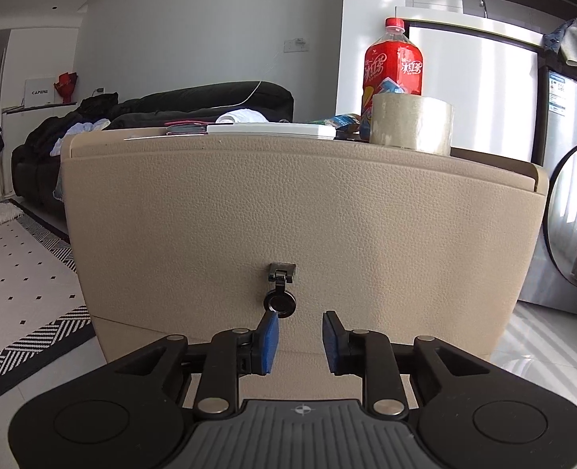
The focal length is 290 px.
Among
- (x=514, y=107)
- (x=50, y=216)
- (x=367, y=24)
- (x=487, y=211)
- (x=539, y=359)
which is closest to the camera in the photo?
(x=487, y=211)

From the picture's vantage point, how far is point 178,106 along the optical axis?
1.66 m

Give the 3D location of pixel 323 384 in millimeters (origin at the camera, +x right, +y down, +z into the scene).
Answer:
(30, 132, 237)

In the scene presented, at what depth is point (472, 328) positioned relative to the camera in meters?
0.20

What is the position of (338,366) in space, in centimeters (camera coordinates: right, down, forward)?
(1.6, 4.4, 9.0)

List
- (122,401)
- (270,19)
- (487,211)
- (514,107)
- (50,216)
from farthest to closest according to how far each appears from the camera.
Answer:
(270,19) > (50,216) > (514,107) > (487,211) > (122,401)

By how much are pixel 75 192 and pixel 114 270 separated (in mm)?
77

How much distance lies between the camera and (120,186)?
196 millimetres

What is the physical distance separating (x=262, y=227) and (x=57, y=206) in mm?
1437

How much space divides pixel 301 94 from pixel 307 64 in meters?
0.19

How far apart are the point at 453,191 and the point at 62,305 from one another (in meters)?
0.94

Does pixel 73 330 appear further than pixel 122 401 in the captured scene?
Yes

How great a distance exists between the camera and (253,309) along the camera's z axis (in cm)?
21.5

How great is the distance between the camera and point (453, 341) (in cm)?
21.1

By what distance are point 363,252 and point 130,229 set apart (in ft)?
0.57

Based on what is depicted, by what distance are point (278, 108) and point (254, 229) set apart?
4.805ft

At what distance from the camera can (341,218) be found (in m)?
0.19

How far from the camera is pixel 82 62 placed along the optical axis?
270.4cm

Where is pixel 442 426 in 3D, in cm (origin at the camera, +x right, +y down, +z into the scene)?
(3.0, 3.8, 4.4)

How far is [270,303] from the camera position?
19.8 cm

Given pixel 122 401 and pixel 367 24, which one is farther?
pixel 367 24

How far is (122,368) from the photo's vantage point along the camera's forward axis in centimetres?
6.7

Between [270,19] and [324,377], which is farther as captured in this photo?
[270,19]
